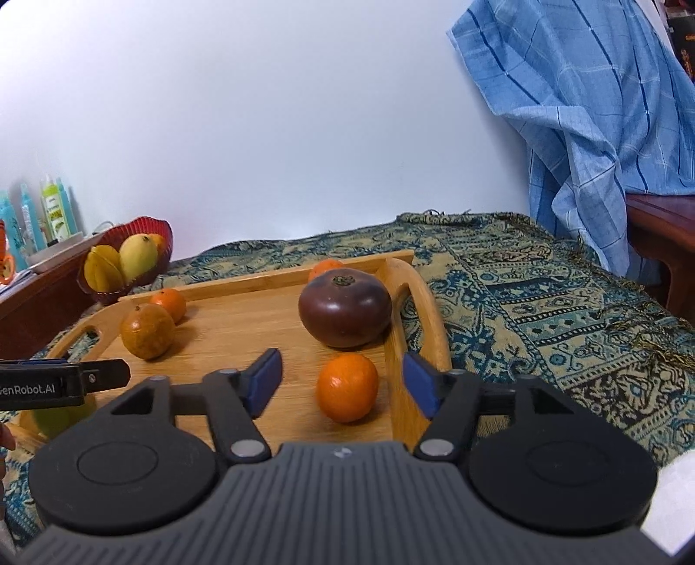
Of the small orange and the dark purple fruit, the camera is closer to the small orange.
The width of the small orange is 3.1 cm.
A straight line from the dark purple fruit located at (345,313) to the small orange located at (346,387) would be 6.5 cm long.
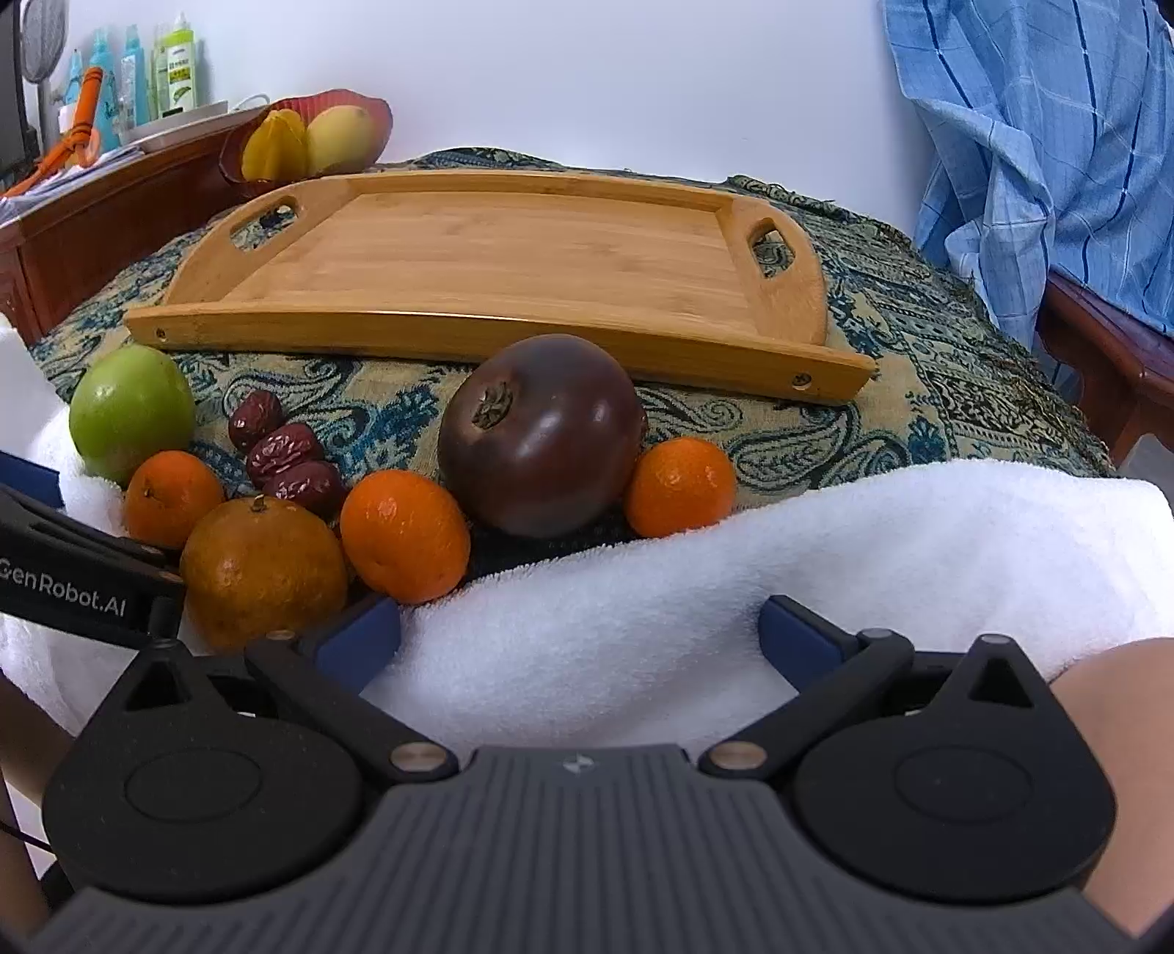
The width of the dark purple fruit is 6.1 cm.
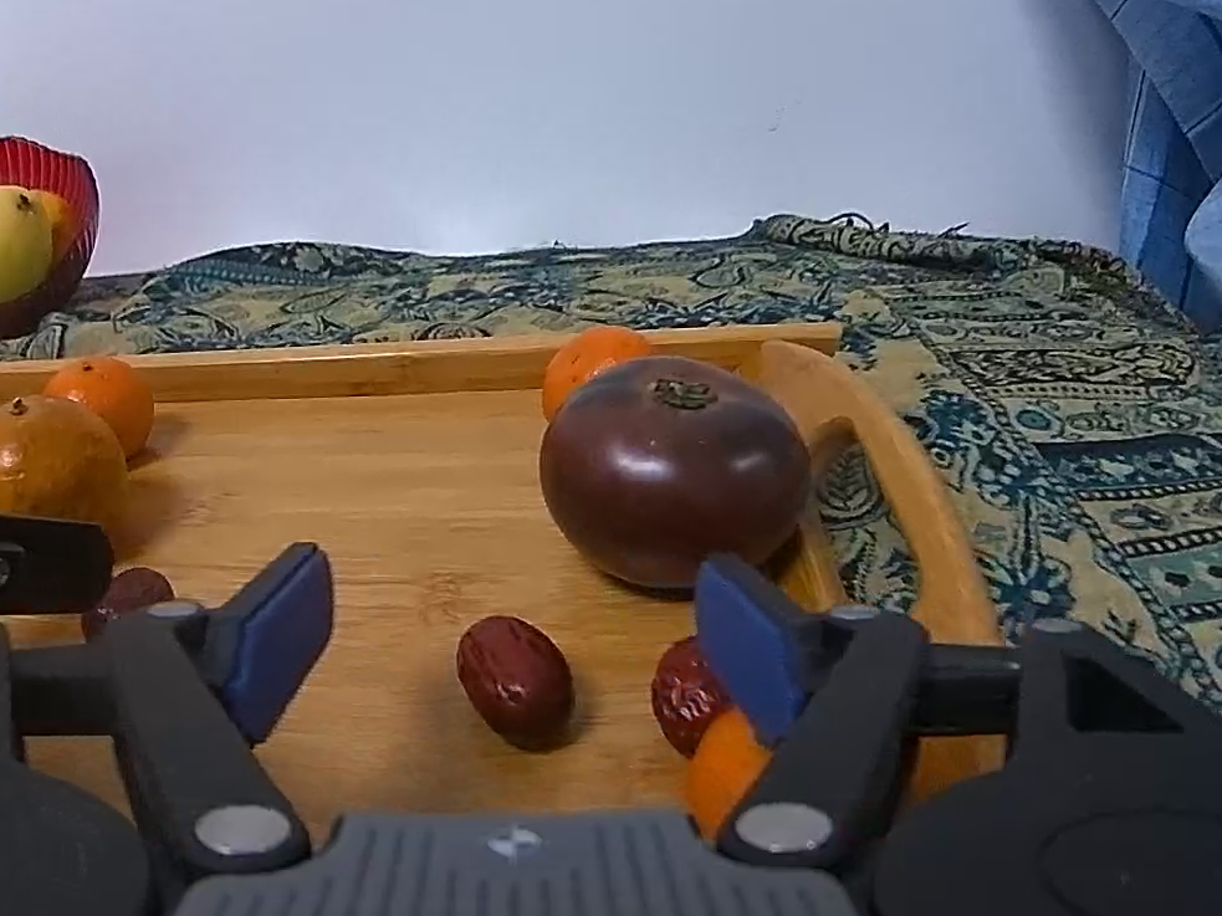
The width of the big dark purple fruit is 6.6 cm.
